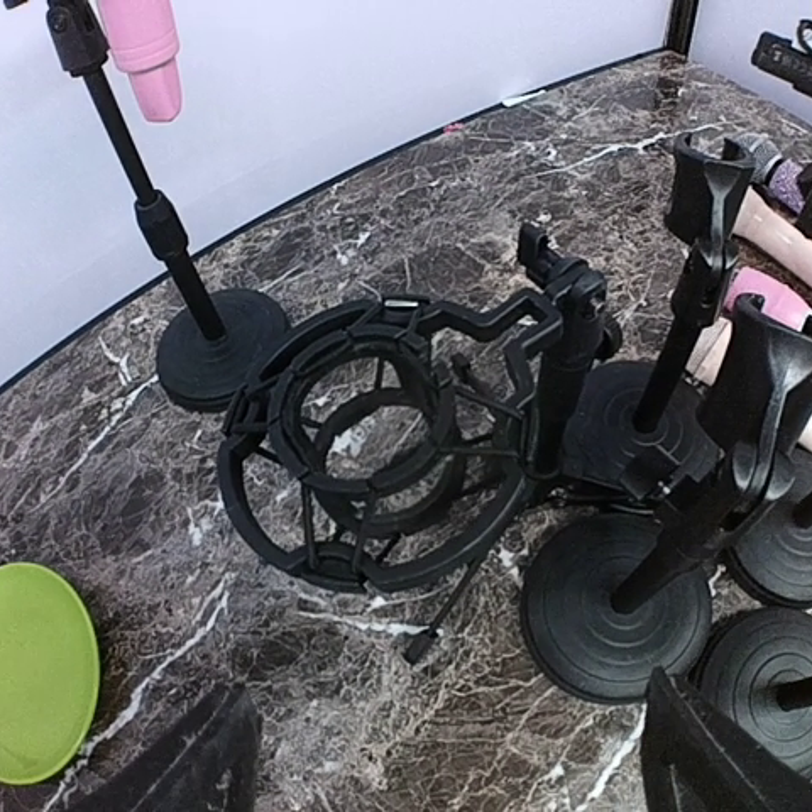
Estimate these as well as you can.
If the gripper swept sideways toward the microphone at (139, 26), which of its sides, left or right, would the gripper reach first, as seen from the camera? right
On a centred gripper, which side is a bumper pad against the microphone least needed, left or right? right
